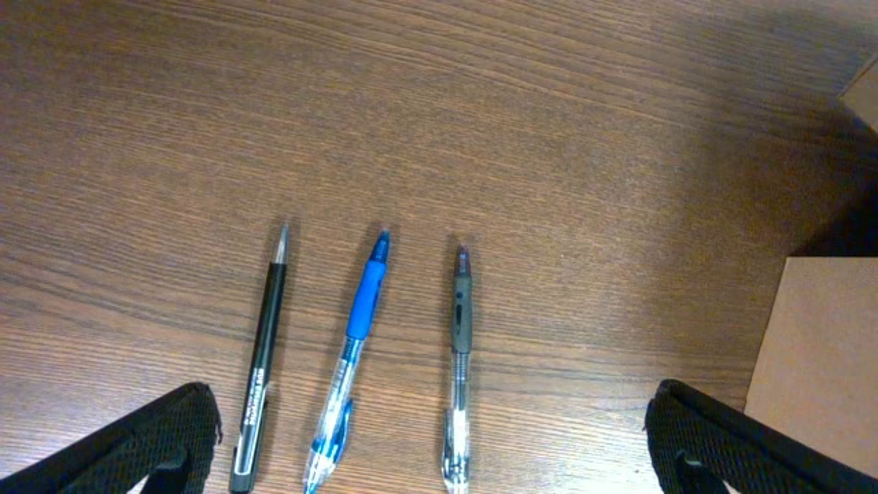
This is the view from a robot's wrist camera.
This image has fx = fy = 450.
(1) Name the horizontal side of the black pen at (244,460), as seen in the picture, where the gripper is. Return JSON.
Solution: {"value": "right"}
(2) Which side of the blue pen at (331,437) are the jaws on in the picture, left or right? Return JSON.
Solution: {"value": "right"}
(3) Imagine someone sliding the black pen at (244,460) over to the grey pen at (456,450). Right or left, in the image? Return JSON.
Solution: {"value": "right"}
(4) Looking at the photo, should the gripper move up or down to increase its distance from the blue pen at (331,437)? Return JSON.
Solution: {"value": "up"}
